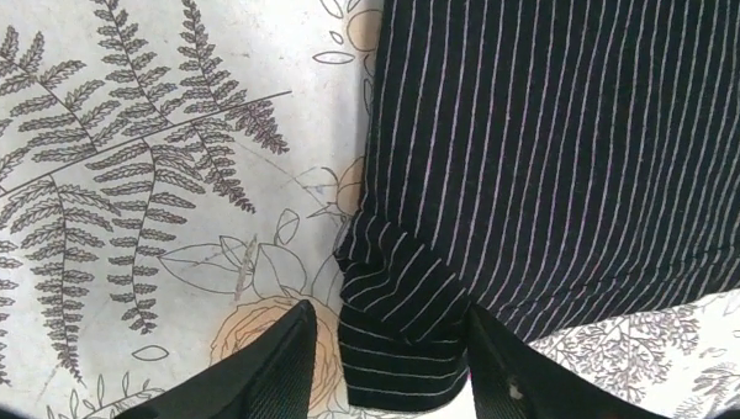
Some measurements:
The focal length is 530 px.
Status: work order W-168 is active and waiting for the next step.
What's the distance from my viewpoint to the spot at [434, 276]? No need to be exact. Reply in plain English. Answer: The spot at [434, 276] appears at a camera distance of 6 inches.
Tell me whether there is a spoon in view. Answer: No, there is no spoon in view.
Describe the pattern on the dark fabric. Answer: Thin, light stripes
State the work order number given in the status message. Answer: The work order number is W-168.
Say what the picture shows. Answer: Two dark gripper fingers are at a folded corner of a black striped cloth lying on a pale surface printed with ferns and flowers.
